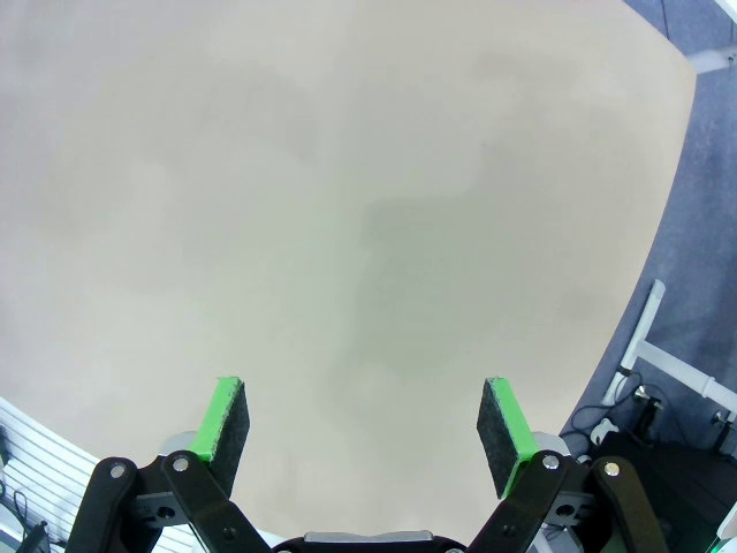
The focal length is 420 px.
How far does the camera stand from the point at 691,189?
1.284 metres

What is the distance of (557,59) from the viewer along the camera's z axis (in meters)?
0.297

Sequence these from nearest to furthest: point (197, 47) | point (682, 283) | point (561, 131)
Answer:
point (197, 47), point (561, 131), point (682, 283)

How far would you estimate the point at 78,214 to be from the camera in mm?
288

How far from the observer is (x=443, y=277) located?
0.332m

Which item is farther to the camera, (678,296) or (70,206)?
(678,296)

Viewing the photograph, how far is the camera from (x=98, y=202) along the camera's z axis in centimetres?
28.8

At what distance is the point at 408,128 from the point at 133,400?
0.327m

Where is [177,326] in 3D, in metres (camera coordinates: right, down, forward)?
(-0.155, 0.034, 0.313)

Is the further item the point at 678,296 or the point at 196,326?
the point at 678,296

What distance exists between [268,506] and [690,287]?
1762mm

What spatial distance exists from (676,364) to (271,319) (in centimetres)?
140.0

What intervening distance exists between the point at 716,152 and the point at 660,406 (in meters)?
1.097

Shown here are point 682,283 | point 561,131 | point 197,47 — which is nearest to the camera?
point 197,47

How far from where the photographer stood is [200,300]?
310mm

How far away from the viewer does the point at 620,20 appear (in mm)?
294

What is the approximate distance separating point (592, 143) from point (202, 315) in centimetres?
36.3

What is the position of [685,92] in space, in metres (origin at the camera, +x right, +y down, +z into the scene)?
(0.337, -0.205, 0.319)

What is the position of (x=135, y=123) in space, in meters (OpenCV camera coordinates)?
(-0.187, -0.128, 0.280)

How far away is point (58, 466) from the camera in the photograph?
0.338 meters

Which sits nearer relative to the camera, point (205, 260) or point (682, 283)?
point (205, 260)

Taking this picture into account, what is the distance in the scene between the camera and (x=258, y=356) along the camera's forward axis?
32.6 cm

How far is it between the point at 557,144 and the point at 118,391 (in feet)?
1.443
